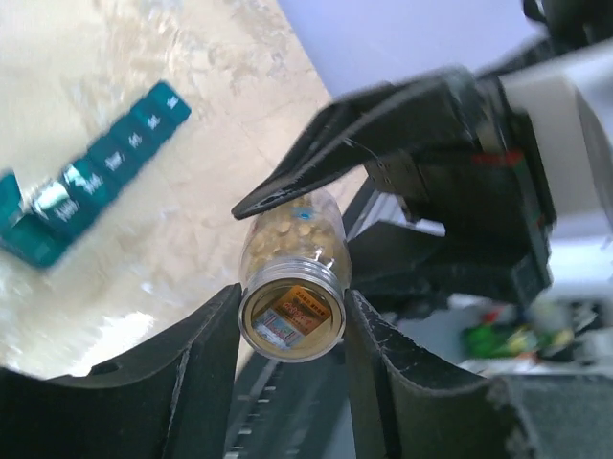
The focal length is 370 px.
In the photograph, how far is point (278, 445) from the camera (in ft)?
1.24

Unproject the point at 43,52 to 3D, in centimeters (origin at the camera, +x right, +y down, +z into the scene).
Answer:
(-21.8, -14.7, 30.0)

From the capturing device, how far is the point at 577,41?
15.7 cm

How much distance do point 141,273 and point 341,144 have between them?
23.9 centimetres

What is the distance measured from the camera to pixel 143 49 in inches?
14.63

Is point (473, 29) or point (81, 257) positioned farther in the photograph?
point (473, 29)

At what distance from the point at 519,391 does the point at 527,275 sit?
0.436 ft

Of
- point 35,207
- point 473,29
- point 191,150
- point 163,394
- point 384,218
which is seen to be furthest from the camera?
point 384,218

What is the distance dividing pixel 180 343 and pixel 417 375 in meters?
0.05

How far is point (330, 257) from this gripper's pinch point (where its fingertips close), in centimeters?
2.2

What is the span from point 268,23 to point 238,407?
0.51 meters

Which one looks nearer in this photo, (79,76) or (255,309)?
(255,309)

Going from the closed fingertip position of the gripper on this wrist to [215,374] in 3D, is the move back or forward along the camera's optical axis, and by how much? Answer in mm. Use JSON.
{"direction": "back", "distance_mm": 47}

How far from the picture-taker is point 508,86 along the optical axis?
0.420 ft

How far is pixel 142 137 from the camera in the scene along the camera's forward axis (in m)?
0.32

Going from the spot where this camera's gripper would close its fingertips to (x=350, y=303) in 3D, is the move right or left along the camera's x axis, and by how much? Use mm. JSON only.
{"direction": "right", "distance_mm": 20}

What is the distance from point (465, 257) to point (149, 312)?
26.3 centimetres

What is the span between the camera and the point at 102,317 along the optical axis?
0.942 feet

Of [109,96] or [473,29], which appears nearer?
[109,96]

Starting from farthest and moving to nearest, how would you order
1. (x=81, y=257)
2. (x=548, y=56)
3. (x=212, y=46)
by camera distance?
(x=212, y=46) → (x=81, y=257) → (x=548, y=56)

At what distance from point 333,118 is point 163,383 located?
0.500 ft

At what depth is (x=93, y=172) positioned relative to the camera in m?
0.28

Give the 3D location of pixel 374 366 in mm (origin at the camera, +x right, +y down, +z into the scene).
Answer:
(13, 28, 77)

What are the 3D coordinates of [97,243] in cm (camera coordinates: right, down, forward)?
(-17.3, 0.9, 29.7)

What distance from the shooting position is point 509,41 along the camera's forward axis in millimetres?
527

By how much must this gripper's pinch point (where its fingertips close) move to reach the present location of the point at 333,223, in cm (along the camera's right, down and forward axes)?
(1.8, -2.9, 3.0)

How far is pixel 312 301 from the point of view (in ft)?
0.44
